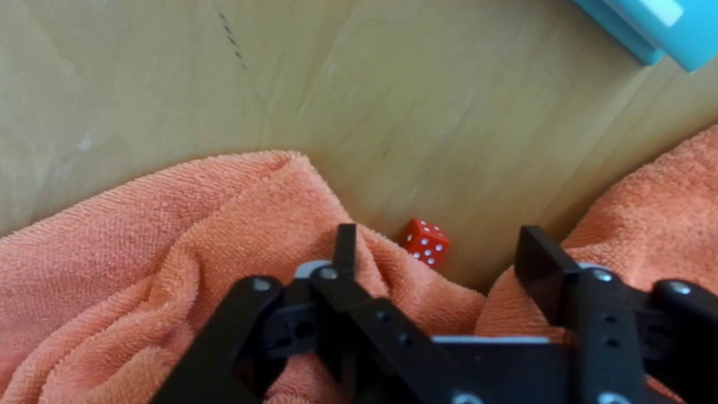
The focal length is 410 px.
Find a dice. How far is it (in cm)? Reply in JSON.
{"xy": [427, 243], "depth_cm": 18.3}
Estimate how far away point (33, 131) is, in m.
0.163
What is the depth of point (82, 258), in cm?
16.8
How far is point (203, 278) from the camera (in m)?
0.167
